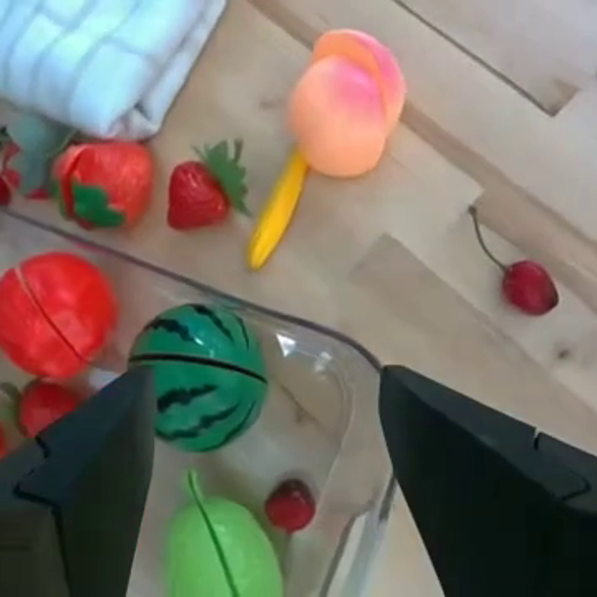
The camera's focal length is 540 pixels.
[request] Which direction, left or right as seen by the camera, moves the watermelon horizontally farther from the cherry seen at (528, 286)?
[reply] left
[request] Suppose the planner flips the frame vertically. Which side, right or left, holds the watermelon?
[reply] left
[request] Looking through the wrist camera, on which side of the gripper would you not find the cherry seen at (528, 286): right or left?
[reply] left
